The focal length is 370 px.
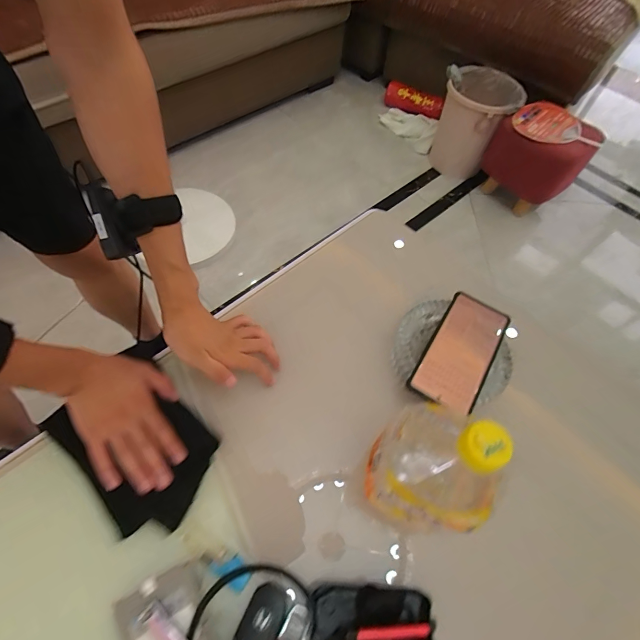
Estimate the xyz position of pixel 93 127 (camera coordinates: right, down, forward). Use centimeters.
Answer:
(-19.0, -16.1, 30.8)

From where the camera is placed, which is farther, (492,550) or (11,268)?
(492,550)

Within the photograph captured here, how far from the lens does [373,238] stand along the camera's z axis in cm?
163.5

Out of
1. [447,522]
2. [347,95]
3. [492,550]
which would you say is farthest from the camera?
[347,95]

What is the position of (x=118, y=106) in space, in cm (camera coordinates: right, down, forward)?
(-16.6, -17.6, 30.4)

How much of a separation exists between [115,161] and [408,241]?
1.366 metres

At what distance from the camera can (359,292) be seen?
1597mm

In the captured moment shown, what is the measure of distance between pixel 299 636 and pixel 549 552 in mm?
1615

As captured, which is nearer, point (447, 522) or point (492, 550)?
point (447, 522)

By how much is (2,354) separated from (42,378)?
55 millimetres

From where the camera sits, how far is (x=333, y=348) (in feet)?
5.215

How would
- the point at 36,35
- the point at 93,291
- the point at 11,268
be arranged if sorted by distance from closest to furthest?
1. the point at 93,291
2. the point at 11,268
3. the point at 36,35

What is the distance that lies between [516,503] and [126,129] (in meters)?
1.878

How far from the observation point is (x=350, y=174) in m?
1.477

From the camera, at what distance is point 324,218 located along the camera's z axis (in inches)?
52.85

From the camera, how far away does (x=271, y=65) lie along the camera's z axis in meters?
1.497

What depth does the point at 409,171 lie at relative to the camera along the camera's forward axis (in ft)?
4.882

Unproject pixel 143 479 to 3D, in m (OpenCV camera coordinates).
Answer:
(-0.183, 0.165, 0.382)

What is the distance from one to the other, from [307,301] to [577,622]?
152.1cm

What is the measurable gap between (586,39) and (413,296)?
1108mm

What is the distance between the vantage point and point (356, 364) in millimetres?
1572

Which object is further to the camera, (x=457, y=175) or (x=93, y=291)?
(x=457, y=175)

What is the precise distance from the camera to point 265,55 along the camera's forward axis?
1495mm
